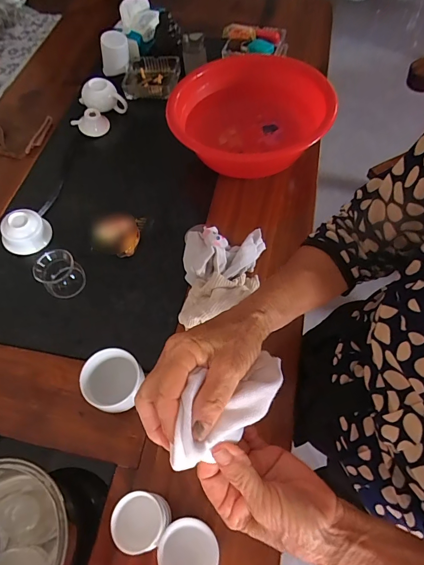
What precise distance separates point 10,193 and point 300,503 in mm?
754

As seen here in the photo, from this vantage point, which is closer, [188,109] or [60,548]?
[60,548]

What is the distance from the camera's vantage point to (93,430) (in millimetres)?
491

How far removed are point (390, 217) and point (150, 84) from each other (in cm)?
73.5

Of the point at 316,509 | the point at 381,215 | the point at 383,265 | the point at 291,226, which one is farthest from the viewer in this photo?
the point at 291,226

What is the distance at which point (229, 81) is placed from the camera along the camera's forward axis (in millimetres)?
749

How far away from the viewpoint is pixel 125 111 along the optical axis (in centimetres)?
83.4

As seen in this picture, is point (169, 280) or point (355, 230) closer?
point (355, 230)

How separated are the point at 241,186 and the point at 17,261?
43.2 cm

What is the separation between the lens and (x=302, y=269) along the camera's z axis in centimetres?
34.6

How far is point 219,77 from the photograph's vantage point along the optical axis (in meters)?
0.74

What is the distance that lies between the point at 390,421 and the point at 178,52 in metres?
0.94

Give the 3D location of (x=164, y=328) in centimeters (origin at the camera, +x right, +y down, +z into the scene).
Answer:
(-7.5, 7.3, 56.9)

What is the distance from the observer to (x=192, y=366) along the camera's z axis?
0.883ft

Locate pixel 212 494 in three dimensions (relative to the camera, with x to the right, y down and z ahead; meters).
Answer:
(0.001, 0.164, 0.277)

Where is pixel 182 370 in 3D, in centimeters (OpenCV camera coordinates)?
(-2.1, 6.5, 26.5)

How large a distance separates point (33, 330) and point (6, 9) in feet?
4.40

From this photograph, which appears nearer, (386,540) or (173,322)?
(386,540)

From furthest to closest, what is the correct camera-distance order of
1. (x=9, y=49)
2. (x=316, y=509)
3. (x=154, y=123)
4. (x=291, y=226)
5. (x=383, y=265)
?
(x=9, y=49), (x=154, y=123), (x=291, y=226), (x=383, y=265), (x=316, y=509)

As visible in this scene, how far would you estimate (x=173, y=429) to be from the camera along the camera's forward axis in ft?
0.83

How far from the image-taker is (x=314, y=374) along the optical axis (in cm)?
45.9

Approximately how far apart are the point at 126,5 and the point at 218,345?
0.94 meters

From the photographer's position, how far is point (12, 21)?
1.31 m
